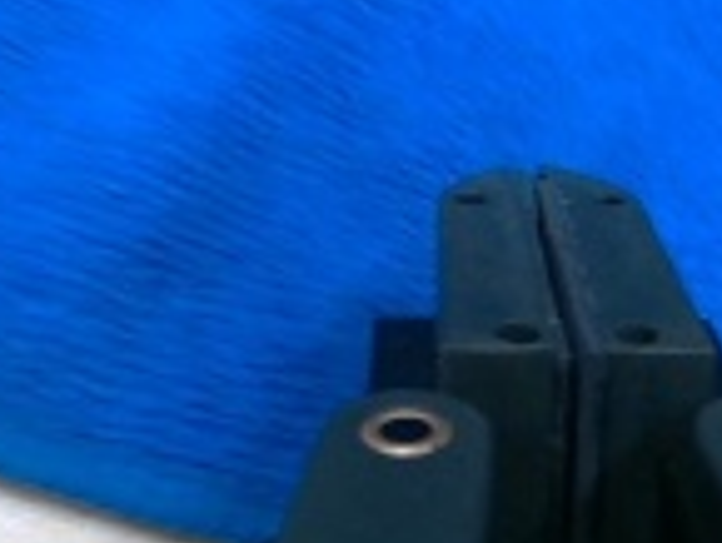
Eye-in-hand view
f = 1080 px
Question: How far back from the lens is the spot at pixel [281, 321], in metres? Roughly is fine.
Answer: The camera depth at the spot at pixel [281, 321] is 0.12 metres.

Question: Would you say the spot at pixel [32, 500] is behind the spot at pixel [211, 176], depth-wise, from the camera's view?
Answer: no

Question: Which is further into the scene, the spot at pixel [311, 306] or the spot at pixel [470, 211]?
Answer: Between the spot at pixel [311, 306] and the spot at pixel [470, 211], the greater distance from the camera belongs to the spot at pixel [311, 306].

